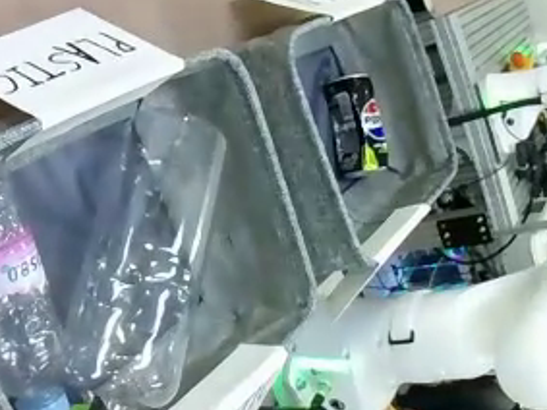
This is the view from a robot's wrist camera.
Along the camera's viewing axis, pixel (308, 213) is 607 mm out.
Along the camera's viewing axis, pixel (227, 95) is 518 mm out.
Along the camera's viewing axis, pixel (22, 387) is 397 mm out.
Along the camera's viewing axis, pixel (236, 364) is 503 mm out.
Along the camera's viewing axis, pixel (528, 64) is 2029 mm out.
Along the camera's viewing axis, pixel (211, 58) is 489 mm out.
